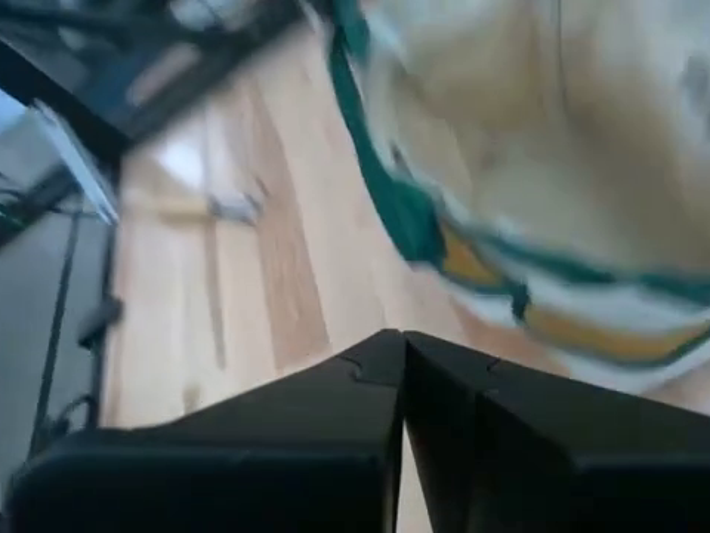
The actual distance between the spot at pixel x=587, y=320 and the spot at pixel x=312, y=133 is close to 0.350 m.
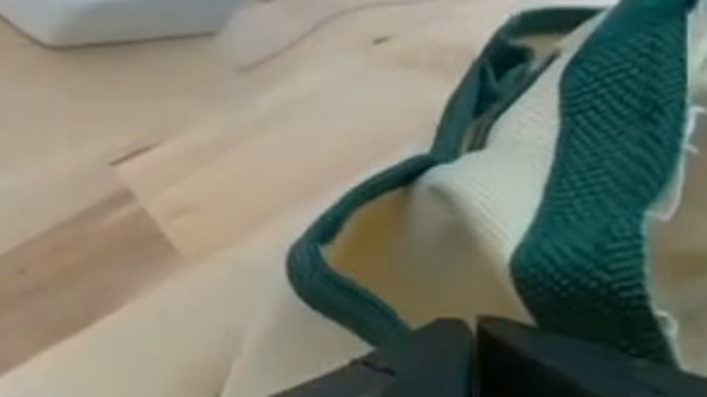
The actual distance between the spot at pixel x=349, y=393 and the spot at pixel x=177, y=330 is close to 0.153 m.
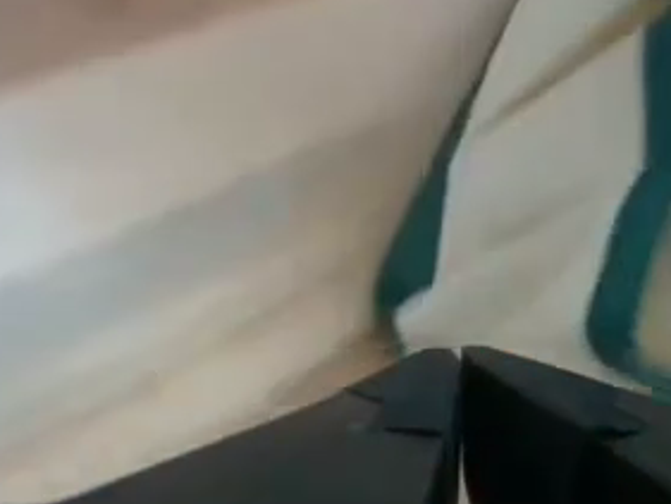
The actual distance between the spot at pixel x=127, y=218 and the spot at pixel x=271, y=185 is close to 0.041 m.
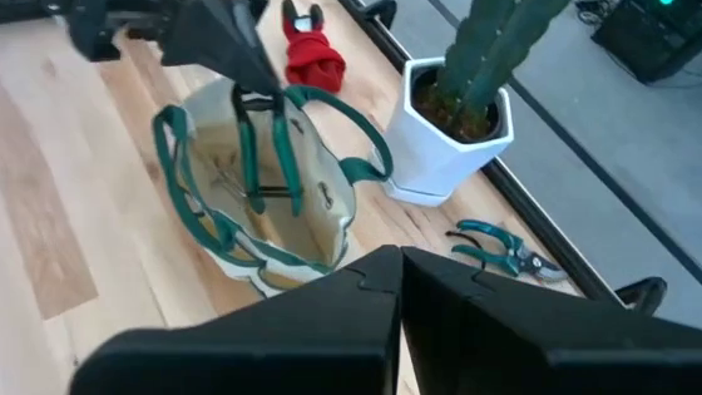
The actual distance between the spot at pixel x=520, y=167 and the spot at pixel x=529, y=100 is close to 0.479 m.
